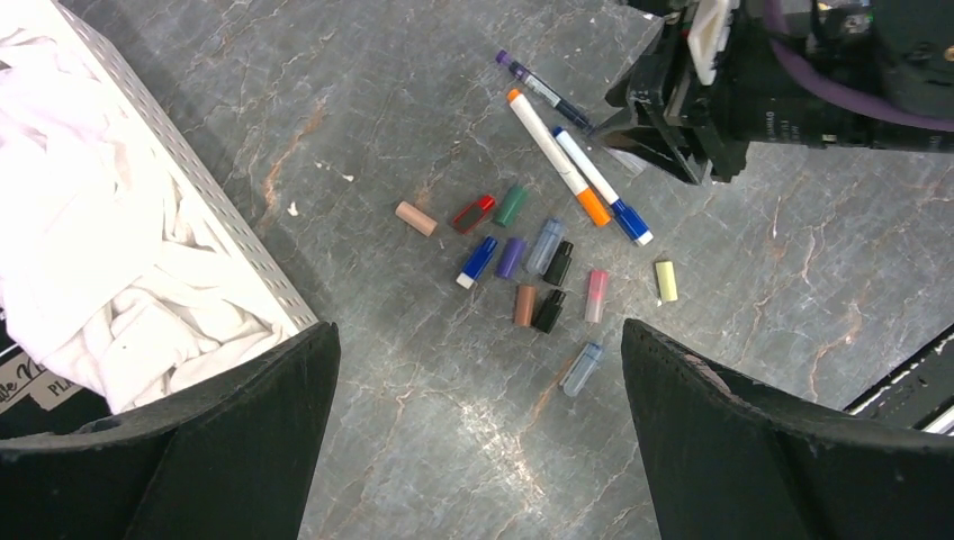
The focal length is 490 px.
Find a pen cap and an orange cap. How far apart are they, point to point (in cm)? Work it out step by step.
Pen cap: at (597, 276), depth: about 37.0 cm
Orange cap: at (587, 199), depth: about 36.7 cm
Offset across the image: about 5.8 cm
Depth offset = 37.0 - 36.7 = 0.3 cm
Total distance = sqrt(offset across the image^2 + depth offset^2) = sqrt(5.8^2 + 0.3^2) = 5.8 cm
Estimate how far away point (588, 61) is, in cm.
37.7
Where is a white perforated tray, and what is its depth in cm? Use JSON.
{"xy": [141, 109], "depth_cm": 30.2}
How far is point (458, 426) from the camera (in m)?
0.368
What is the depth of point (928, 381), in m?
0.394
